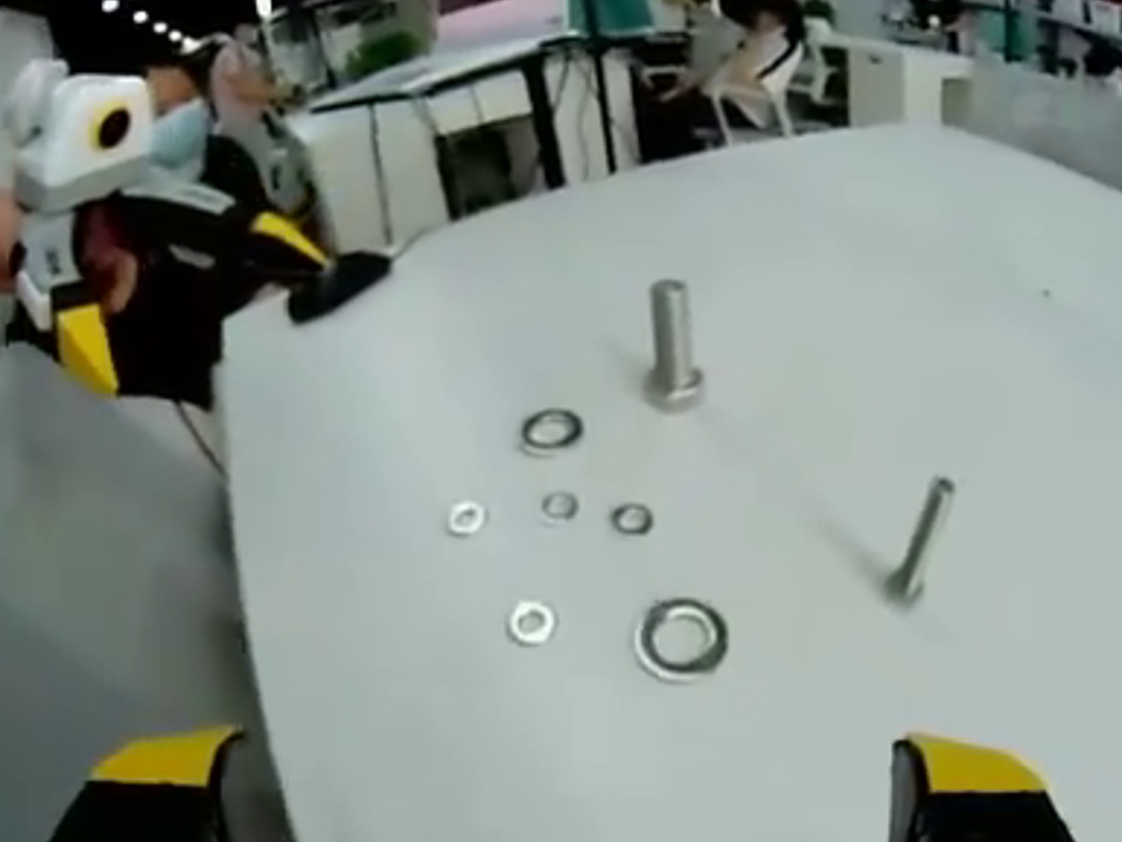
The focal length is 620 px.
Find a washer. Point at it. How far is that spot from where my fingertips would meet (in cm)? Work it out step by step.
Where the fingertips would meet: pixel (558, 761), depth ≈ 12.5 cm
Washer: pixel (677, 610), depth ≈ 22.5 cm
Ahead = object depth - fingertip depth = 22.5 - 12.5 = 10.0 cm
Right of the fingertips ≈ 4.7 cm
Down from the fingertips ≈ -1.2 cm
Straight-line distance = √(ahead² + right² + down²) = √(10.0² + 4.7² + (-1.2)²) = 11.1 cm
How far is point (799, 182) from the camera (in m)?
0.570
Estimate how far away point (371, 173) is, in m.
2.018
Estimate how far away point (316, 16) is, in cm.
285.6
